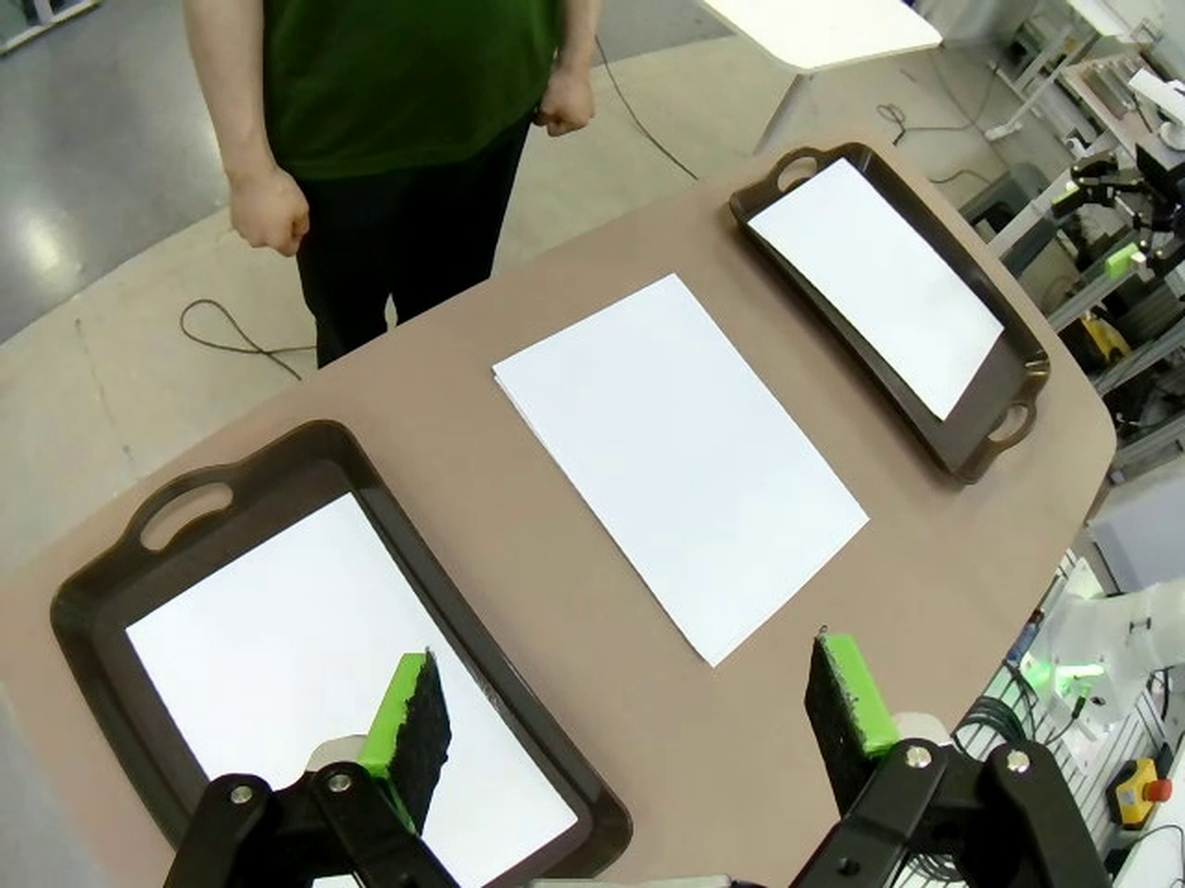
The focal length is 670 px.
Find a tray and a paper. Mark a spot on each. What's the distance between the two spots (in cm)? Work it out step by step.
Tray: at (993, 415), depth: about 66.5 cm
Paper: at (693, 467), depth: about 56.3 cm
Offset in the image plane: about 37.4 cm
Depth offset = 66.5 - 56.3 = 10.2 cm
Straight-line distance = sqrt(offset in the image plane^2 + depth offset^2) = sqrt(37.4^2 + 10.2^2) = 38.8 cm
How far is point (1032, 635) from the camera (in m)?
0.74
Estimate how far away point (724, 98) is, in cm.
211.8
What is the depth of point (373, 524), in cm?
48.0
